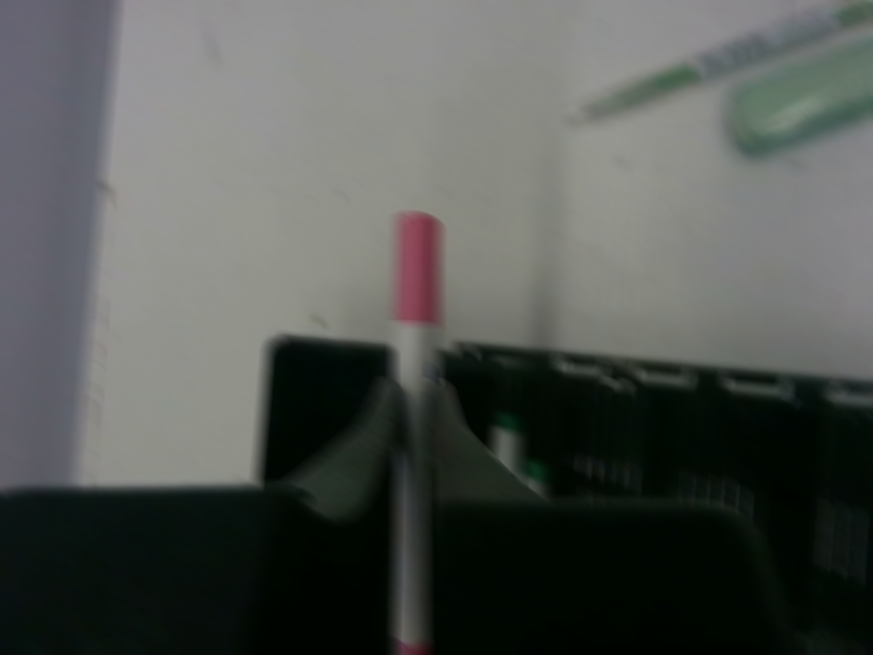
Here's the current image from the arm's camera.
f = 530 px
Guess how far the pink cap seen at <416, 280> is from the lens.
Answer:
14.1 cm
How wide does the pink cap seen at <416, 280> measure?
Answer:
1.1 cm
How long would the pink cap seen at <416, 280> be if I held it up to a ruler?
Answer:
3.0 cm
